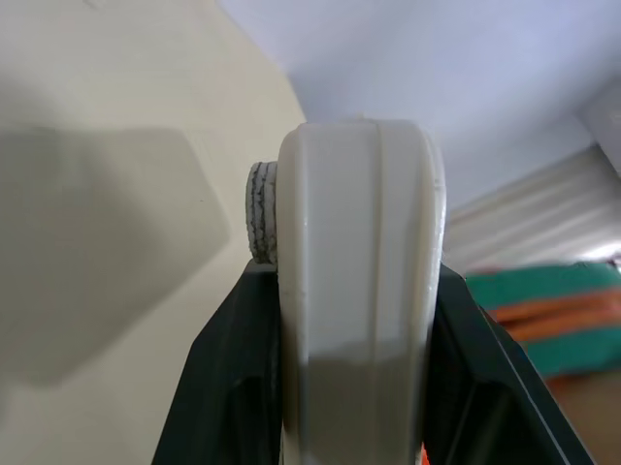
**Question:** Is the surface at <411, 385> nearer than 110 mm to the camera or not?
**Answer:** yes

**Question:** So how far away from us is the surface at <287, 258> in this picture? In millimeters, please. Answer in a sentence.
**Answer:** I'd say 65 mm.

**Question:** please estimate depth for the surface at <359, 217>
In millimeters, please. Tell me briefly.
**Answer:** Estimated at 64 mm.

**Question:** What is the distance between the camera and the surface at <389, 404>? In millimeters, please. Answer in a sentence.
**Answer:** The surface at <389, 404> sits about 66 mm away.

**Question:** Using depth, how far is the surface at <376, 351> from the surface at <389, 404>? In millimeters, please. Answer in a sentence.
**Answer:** I get 10 mm.

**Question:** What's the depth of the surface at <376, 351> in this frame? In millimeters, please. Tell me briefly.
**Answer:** 65 mm, roughly.

